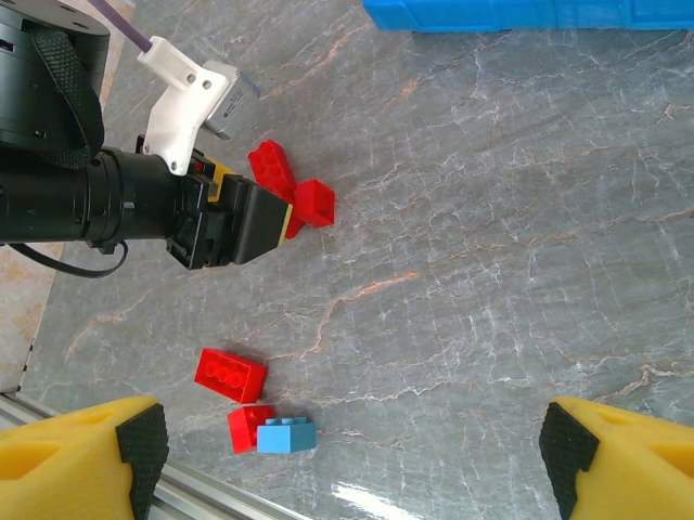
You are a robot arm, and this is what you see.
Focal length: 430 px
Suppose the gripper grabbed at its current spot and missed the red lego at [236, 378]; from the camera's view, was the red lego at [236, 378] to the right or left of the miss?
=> left
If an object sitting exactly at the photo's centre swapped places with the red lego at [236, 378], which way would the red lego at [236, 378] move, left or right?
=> right
